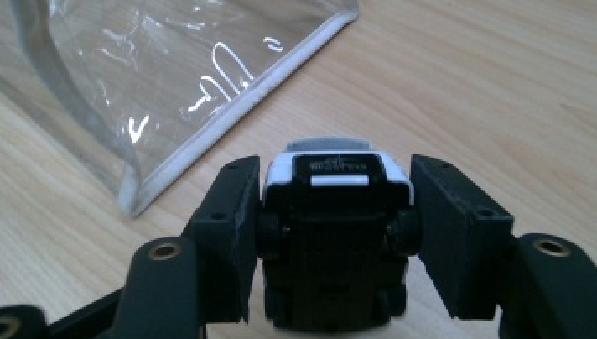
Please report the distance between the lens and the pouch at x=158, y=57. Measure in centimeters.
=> 23.1
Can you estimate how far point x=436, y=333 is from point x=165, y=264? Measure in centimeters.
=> 12.7
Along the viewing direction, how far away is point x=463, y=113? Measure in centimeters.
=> 21.4
